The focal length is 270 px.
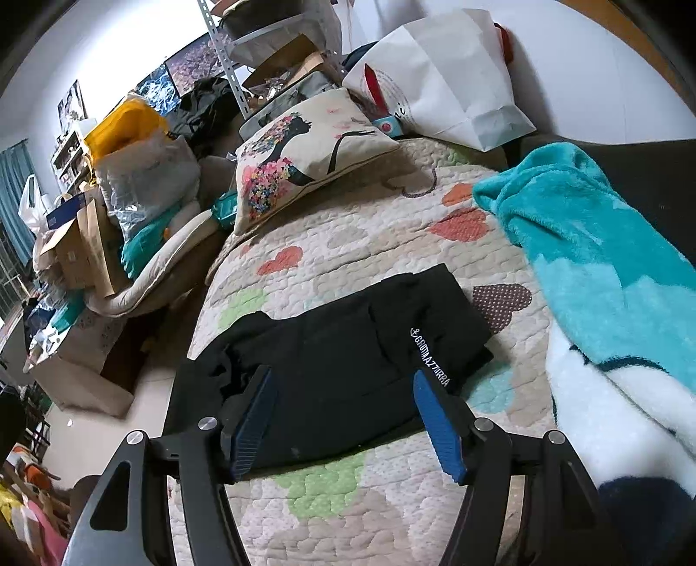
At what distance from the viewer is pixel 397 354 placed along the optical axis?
24.6 centimetres

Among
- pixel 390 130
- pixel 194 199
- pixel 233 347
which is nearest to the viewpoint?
pixel 233 347

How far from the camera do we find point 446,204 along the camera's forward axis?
1.399ft

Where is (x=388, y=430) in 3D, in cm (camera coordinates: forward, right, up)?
(21.1, 3.8, -11.3)

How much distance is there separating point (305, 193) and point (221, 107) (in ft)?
2.424

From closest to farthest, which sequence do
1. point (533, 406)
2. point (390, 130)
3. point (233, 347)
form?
point (533, 406)
point (233, 347)
point (390, 130)

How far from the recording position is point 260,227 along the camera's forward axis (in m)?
0.583

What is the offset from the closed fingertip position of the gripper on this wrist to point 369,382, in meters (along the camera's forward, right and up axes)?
(0.121, 0.023, -0.043)

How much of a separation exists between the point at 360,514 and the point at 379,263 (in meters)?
0.322

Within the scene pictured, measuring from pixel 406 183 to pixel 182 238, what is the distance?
1.813ft

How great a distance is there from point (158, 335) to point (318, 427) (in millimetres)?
1297

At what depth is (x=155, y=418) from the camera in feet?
2.508

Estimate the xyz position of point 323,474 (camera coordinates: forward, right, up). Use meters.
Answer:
(0.202, -0.019, -0.156)

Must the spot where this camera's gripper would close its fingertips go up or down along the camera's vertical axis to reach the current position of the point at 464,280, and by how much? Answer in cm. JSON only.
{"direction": "up", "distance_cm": 6.1}

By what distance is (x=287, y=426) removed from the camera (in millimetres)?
235

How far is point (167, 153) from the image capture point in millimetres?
692

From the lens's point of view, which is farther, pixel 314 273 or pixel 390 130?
pixel 390 130

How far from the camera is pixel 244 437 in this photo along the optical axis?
0.075m

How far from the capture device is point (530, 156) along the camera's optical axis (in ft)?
0.947

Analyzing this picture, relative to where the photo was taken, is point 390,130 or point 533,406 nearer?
point 533,406

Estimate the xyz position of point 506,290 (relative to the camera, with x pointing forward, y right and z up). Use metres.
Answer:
(0.274, 0.191, 0.011)

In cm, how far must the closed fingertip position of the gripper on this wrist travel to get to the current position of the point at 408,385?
12.7

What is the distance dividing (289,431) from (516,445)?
0.698 ft

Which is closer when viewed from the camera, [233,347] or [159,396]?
[233,347]

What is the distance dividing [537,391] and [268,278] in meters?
0.427

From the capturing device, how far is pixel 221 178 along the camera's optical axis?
821 mm

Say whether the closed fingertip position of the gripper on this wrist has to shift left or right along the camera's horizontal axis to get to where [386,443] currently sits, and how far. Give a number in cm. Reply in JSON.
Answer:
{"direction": "right", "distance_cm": 3.5}
